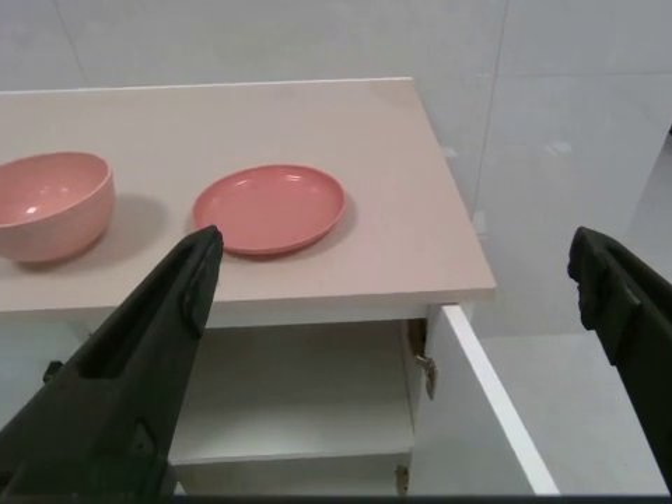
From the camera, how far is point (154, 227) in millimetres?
521

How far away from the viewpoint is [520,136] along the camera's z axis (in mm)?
956

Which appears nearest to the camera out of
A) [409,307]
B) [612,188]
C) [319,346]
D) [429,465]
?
[409,307]

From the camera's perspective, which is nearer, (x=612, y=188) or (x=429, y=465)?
(x=429, y=465)

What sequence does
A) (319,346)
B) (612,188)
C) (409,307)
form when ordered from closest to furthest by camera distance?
1. (409,307)
2. (319,346)
3. (612,188)

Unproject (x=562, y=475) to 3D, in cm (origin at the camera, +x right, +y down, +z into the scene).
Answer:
(50.1, 49.6, 97.7)

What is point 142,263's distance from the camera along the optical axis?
47.4cm

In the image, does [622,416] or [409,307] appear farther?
[622,416]

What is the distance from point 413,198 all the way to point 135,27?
62.2cm

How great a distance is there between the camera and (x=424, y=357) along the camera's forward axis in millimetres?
498

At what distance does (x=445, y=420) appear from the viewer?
1.543 ft

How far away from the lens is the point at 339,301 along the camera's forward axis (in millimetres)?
420

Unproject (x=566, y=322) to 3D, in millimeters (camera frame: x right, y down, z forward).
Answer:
(683, 211, 1314)

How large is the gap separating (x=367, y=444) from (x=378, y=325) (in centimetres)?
21.7

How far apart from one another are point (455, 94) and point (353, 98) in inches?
9.79

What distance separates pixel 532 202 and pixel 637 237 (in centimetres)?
66.2

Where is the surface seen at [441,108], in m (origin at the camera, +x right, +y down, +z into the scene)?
(0.213, -0.290, 0.912)

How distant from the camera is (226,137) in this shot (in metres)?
0.681

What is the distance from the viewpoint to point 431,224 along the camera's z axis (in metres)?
0.489

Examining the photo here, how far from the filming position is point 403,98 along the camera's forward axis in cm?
75.7

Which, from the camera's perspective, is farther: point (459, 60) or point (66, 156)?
point (459, 60)

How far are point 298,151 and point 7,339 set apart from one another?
1.264 ft

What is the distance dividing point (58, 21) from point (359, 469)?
0.982 meters
